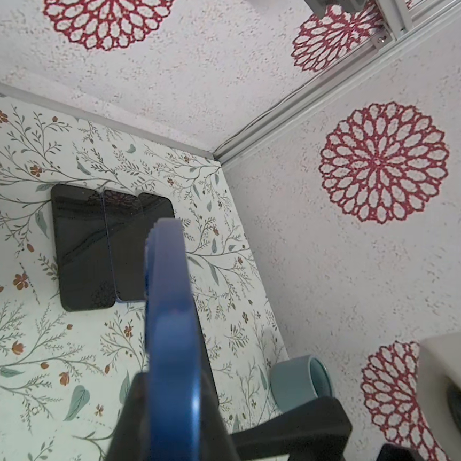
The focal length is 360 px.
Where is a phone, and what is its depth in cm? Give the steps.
Pixel: (79, 217)
Edge pixels: (76, 187), (89, 309)
Size in the image = √((89 − 76)² + (309 − 187)²) = 123 px
Actual size ≈ 14.1 cm
Distance from the camera = focal length × actual size ÷ size in the image = 360 × 14.1 ÷ 123 = 41.3 cm
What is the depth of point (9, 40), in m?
0.452
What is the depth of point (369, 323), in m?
0.637
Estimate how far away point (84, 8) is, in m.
0.448
